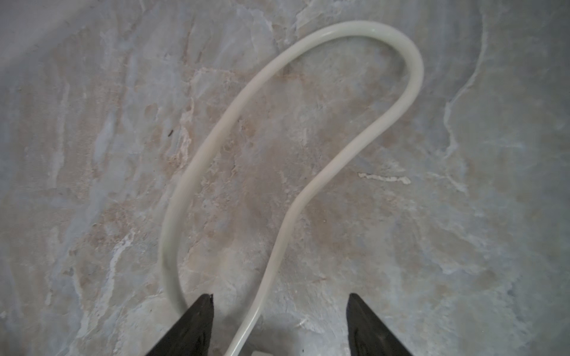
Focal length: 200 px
How far off is the spot at column 302, row 144 from whoever took this picture? It's about 5.2 inches away.
In terms of distance from the camera, by what margin does the spot at column 39, row 51 exceed the spot at column 217, row 319? By about 1.3 inches.
As seen in the photo, which lies farther from the camera: the spot at column 173, row 331 or the spot at column 74, row 179? The farther one is the spot at column 74, row 179.
Based on this photo, what's the distance between the spot at column 302, row 144 and the spot at column 175, row 130? ~3.8 inches
Find the depth of the spot at column 480, row 90. 4.4 inches, roughly.
Estimate how far the spot at column 173, row 331 lies from the spot at column 480, row 90 in the physical scene. I get 7.3 inches.
Please tell me the depth of the spot at column 175, row 130 as seen from the camera. The spot at column 175, row 130 sits about 5.9 inches away.
